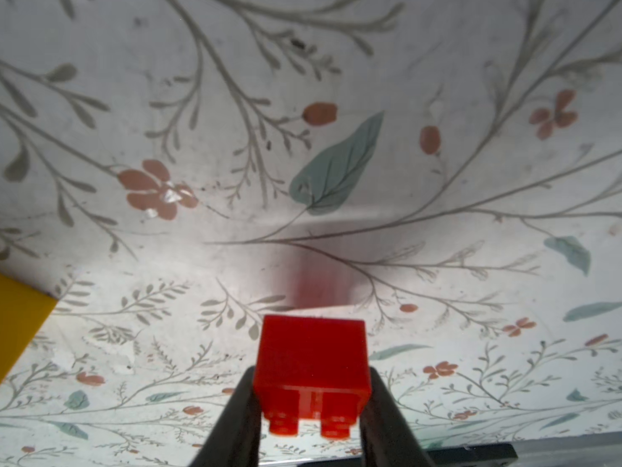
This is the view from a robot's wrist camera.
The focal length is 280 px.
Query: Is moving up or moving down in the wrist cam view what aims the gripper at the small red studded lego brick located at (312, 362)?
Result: up
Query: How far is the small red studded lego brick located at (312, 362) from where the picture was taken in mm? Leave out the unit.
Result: 83
